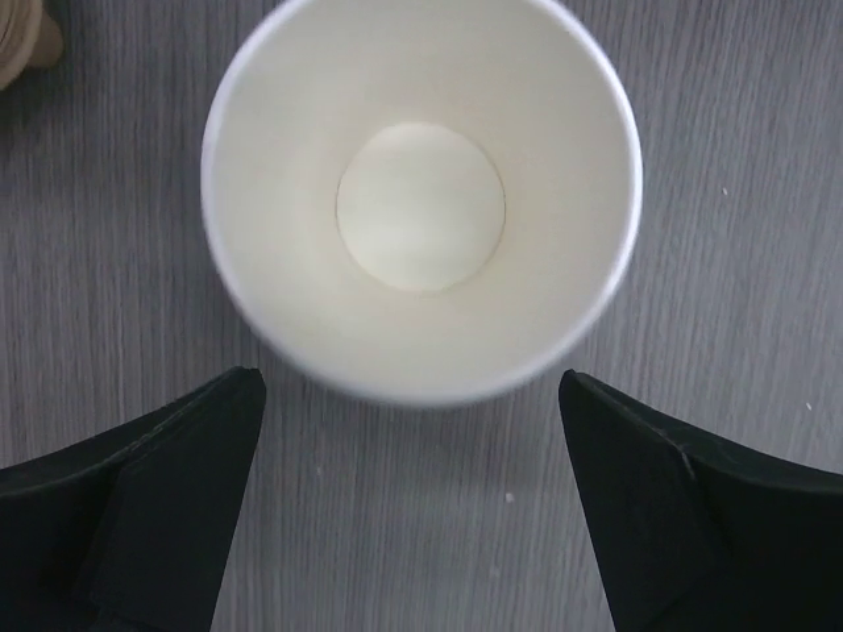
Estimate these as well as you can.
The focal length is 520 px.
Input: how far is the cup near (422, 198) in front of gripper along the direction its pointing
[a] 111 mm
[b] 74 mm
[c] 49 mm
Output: b
